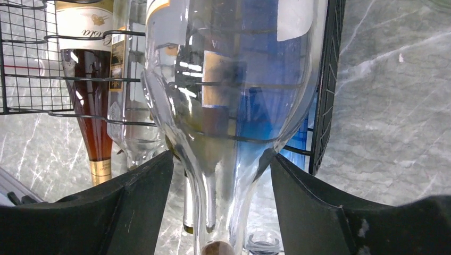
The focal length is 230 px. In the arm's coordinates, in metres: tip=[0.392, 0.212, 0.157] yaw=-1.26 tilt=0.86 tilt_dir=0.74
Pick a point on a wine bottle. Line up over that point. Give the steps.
Wine bottle: pixel (83, 18)
Where the gripper would land: (220, 155)
Error right in the image ≈ -0.227 m
Error up in the image ≈ 0.136 m
Image right, in the arm's axes = (cos(yaw), sin(yaw)) = (cos(-1.26), sin(-1.26)) = (0.306, -0.952)
Image up, in the arm's axes = (-sin(yaw), cos(yaw)) = (0.952, 0.306)
Move = error right × image right + error up × image up = -0.227 × (0.306, -0.952) + 0.136 × (0.952, 0.306) = (0.060, 0.258) m
New position = tip + move = (0.392, 0.212) + (0.060, 0.258) = (0.452, 0.470) m
Length of the move = √(0.060² + 0.258²) = 0.265 m
Lined up before the move (within 0.02 m)? 0.265 ≥ 0.02, so no
